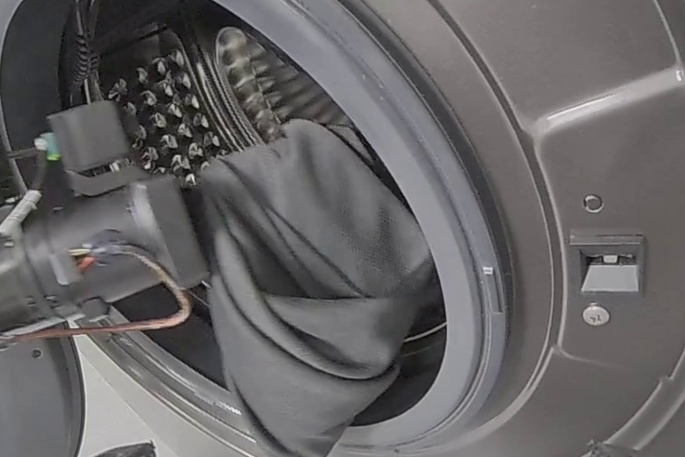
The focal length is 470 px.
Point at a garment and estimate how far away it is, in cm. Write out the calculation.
Position in the image: (311, 288)
Edges: (242, 150), (373, 402)
Span in the image = √((373 − 242)² + (402 − 150)²) = 284 px
Actual span ≈ 13.6 cm
Distance = focal length × actual span / span in the image = 470 × 13.6 / 284 = 22.5 cm
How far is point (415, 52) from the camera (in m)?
0.118
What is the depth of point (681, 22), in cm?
8.1
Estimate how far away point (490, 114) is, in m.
0.120
